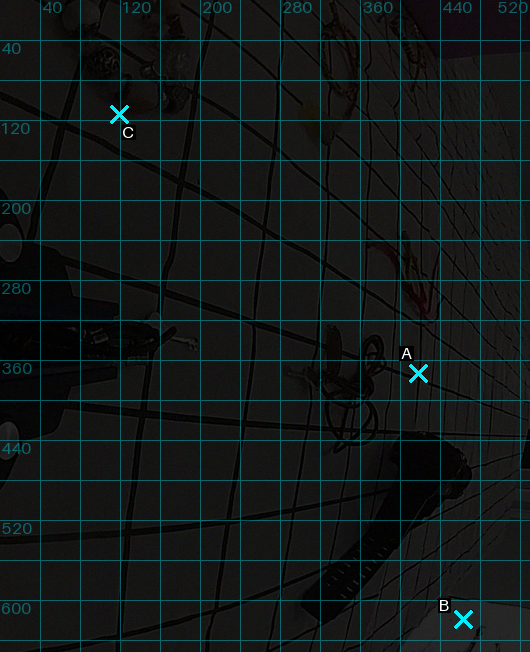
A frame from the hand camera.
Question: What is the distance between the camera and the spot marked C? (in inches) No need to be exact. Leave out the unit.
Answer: 5

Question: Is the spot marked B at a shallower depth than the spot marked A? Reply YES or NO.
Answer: NO

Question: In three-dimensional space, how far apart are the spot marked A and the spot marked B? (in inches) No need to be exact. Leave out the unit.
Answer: 217

